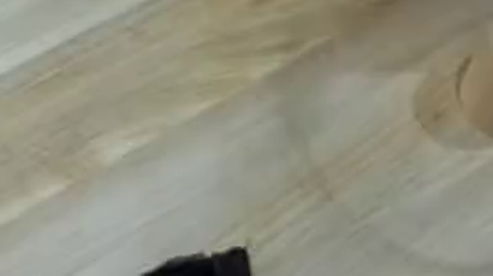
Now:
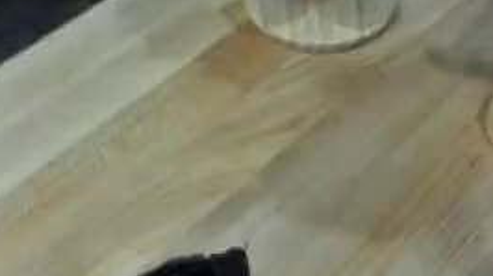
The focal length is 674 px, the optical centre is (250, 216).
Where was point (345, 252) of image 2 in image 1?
[305, 172]
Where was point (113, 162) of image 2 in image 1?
[127, 48]
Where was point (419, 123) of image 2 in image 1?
[404, 68]
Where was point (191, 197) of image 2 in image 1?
[187, 95]
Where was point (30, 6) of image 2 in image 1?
out of view
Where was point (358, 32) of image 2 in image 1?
out of view
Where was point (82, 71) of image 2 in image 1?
out of view
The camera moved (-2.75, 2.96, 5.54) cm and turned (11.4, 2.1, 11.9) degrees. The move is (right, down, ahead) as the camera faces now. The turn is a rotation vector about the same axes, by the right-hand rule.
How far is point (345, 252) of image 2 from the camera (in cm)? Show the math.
Same point in image 1: (305, 172)
Lens distortion: small
With the camera's turn undone = (305, 172) rotated by (-11.4, -2.1, -11.9) degrees = (284, 298)
Disparity in x = 284 - 345 = -61 px
Pixels from centre = 284 - 250 = 34 px
Depth = (focal length × move right - pixels from centre × move ahead) / disparity = (674 × (-2.75) - 34 × 5.54) / (-61) = (-1853.5 - 188.36) / (-61) = -2041.86 / (-61) = 33.5 cm
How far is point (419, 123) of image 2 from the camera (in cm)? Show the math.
Same point in image 1: (404, 68)
Lens distortion: small
With the camera's turn undone = (404, 68) rotated by (-11.4, -2.1, -11.9) degrees = (356, 179)
Disparity in x = 356 - 419 = -63 px
Pixels from centre = 356 - 250 = 106 px
Depth = (focal length × move right - pixels from centre × move ahead) / disparity = (674 × (-2.75) - 106 × 5.54) / (-63) = (-1853.5 - 587.24) / (-63) = -2440.74 / (-63) = 38.7 cm
